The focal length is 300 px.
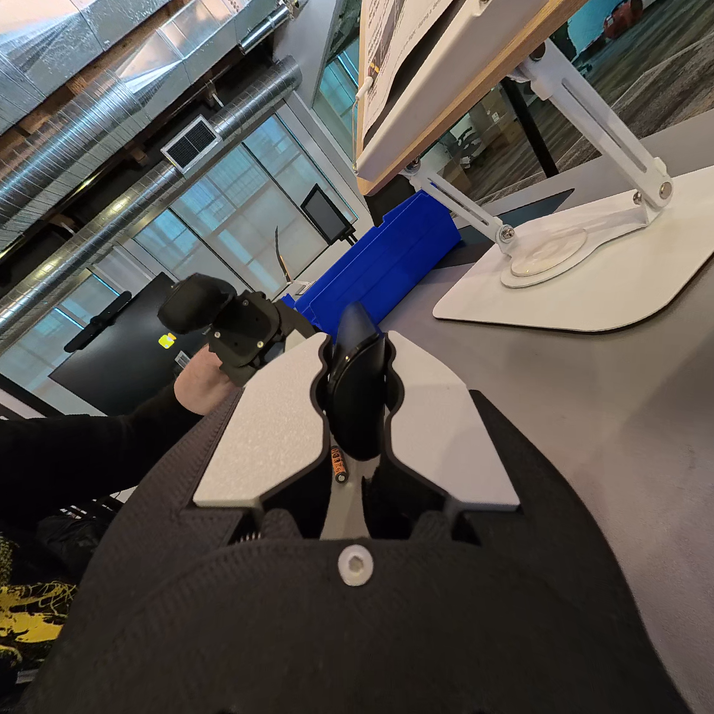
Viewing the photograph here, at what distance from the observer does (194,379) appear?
0.384m

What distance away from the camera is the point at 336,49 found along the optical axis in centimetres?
409.1

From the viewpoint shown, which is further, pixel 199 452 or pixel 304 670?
pixel 199 452

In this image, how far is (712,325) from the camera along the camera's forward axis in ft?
0.473

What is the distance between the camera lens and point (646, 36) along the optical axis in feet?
11.270

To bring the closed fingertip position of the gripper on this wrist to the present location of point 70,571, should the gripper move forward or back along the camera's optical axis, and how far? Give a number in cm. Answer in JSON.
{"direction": "forward", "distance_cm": 17.7}

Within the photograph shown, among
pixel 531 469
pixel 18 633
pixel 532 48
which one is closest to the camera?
pixel 531 469

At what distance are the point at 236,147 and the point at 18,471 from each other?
18.466 ft

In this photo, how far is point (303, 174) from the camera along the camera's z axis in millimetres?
4989

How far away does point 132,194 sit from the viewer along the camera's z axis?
3.761m

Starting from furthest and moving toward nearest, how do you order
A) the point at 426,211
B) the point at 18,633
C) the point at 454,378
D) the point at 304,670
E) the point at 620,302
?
the point at 426,211 → the point at 18,633 → the point at 620,302 → the point at 454,378 → the point at 304,670

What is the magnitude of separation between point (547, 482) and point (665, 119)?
307.6cm

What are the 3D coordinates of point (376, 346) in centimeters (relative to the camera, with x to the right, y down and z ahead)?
(0.6, -0.3, 9.9)

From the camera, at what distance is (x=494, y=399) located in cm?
20.4

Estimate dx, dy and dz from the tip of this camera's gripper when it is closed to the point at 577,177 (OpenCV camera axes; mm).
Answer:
(271, -212, 224)

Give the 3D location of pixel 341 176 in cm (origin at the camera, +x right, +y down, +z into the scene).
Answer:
(-26.0, -298.0, 493.4)

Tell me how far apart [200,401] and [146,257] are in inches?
208.25

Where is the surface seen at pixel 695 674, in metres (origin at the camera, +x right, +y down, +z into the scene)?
(0.094, 0.088, 0.083)

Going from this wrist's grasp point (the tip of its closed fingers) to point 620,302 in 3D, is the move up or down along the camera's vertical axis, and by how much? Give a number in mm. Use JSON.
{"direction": "up", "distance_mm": 25}

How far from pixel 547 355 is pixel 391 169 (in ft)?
0.693

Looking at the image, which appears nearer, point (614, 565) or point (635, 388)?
point (614, 565)

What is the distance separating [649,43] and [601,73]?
1.501 feet

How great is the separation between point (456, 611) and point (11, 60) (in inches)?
126.66

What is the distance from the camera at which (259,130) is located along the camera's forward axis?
4676 millimetres

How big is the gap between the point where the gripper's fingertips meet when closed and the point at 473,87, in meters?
0.158

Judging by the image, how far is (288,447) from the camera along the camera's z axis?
0.074m
